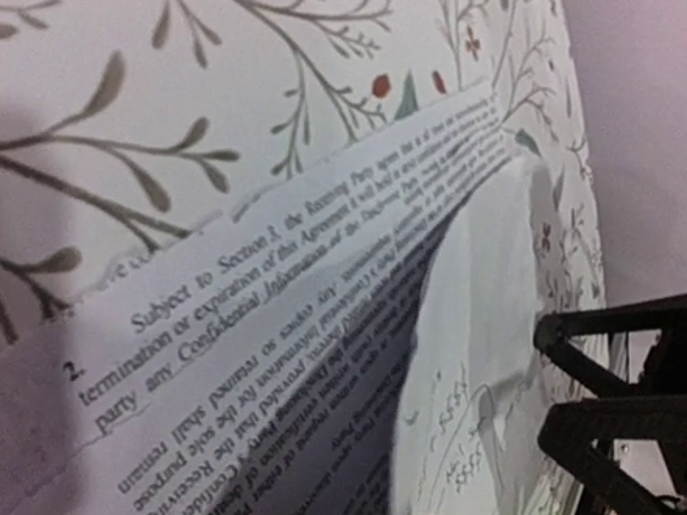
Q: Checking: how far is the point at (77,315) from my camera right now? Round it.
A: Approx. 3 inches
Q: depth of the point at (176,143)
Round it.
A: Approx. 3 inches
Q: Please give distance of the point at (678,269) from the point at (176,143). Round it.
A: Approx. 17 inches
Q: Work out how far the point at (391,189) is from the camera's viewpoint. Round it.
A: Approx. 5 inches
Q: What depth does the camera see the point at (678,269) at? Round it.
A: Approx. 15 inches
